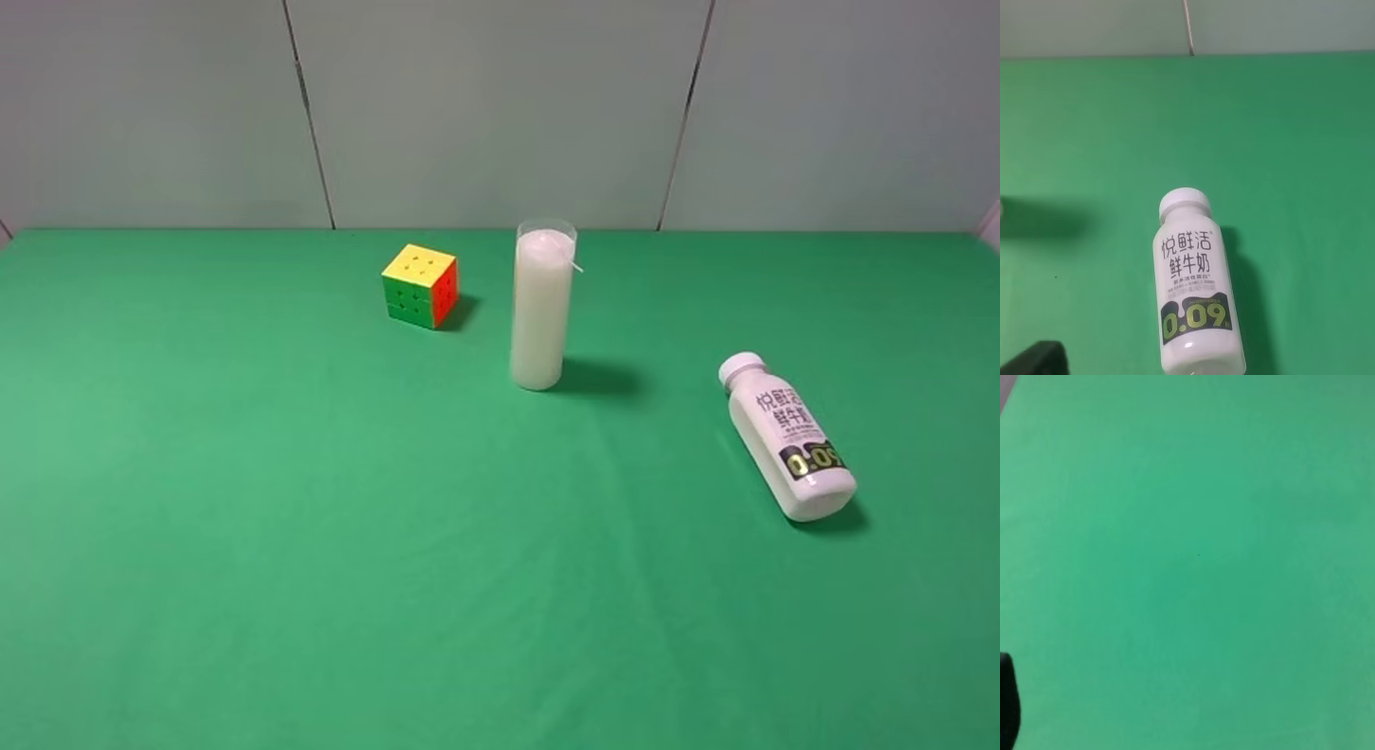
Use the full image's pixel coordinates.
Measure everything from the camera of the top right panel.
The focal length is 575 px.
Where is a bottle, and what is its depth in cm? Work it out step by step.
Location: (1197, 291)
Opposite edges: (1156, 296), (1231, 283)
Size in pixels = √((1231 − 1156)² + (296 − 283)²) = 76 px
Real size ≈ 5.0 cm
Distance = focal length × real size ÷ size in pixels = 575 × 5.0 ÷ 76 = 37.8 cm
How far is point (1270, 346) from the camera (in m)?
0.411
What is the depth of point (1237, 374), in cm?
36.7
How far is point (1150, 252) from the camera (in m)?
0.471
